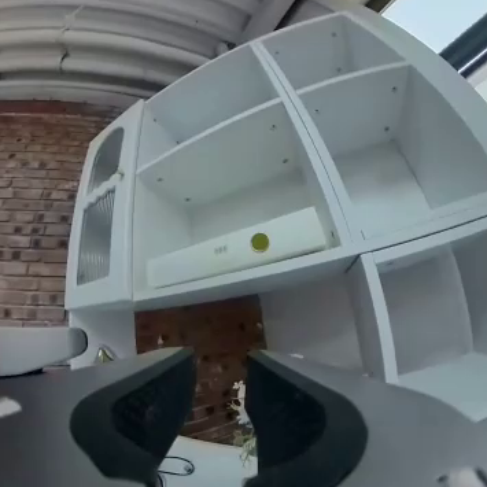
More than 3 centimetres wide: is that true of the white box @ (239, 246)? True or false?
True.

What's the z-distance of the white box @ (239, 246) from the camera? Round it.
30 centimetres.

